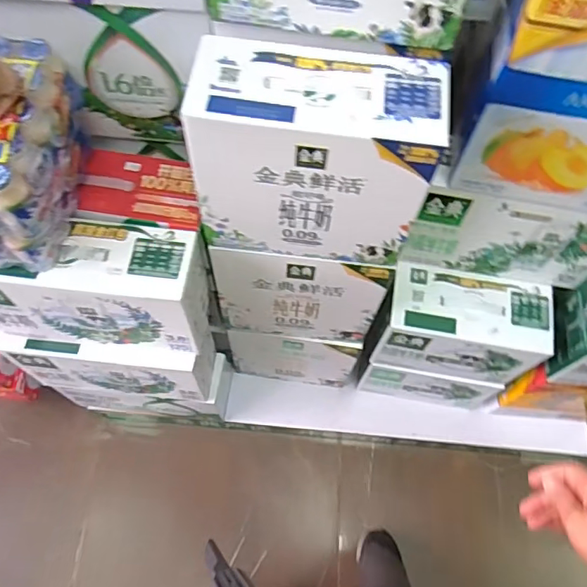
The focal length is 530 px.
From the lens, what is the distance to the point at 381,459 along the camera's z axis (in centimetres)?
127.0

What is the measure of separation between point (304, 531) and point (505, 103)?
995 mm

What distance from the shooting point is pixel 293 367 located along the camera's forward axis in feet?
3.804

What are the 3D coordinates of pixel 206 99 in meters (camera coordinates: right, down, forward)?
(-0.086, -0.192, 0.522)

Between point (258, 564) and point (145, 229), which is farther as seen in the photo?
point (258, 564)

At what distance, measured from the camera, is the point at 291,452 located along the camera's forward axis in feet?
4.194

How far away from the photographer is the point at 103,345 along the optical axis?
83.7 cm

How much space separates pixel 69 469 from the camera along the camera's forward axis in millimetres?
1261

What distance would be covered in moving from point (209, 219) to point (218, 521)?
811mm

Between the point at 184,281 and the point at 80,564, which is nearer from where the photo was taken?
the point at 184,281

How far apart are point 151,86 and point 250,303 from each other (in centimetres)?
36.5

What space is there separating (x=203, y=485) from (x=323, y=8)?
1.046 metres

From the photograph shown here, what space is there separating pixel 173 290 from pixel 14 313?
0.260 meters

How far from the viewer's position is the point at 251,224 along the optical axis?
0.672m

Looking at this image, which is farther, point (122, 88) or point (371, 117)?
point (122, 88)

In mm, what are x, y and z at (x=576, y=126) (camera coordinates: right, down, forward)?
(327, -193, 609)

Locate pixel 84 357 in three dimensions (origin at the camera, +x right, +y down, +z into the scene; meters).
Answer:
(-0.335, 0.102, 0.846)

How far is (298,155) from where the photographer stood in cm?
54.8

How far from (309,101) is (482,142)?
25.1cm

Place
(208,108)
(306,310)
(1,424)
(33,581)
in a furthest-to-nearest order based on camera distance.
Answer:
(1,424), (33,581), (306,310), (208,108)

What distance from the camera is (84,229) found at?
0.697 meters

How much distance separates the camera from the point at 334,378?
1.198 meters

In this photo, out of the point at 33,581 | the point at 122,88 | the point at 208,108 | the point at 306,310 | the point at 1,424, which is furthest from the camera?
the point at 1,424
